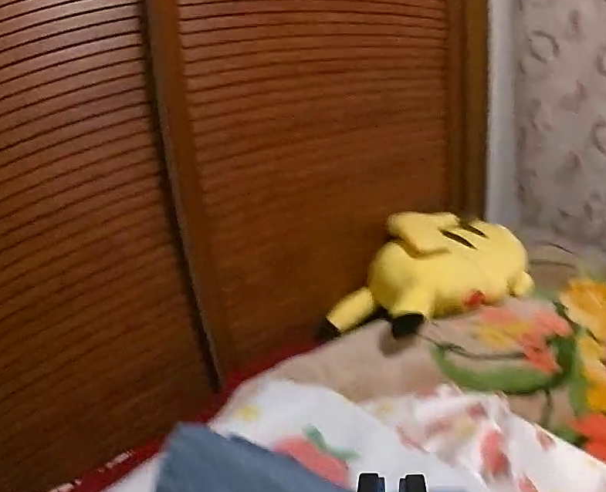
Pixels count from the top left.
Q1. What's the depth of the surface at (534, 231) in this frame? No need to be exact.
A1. about 2.0 m

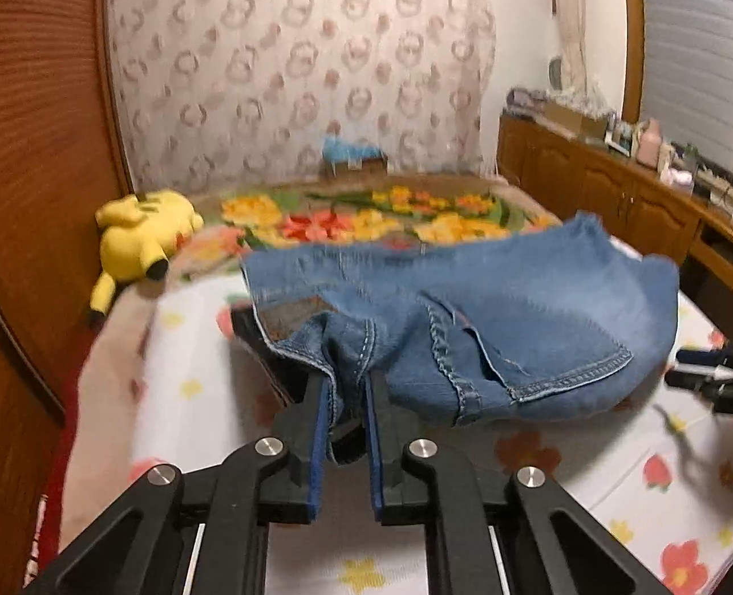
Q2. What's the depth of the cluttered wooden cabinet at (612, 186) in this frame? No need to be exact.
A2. about 1.3 m

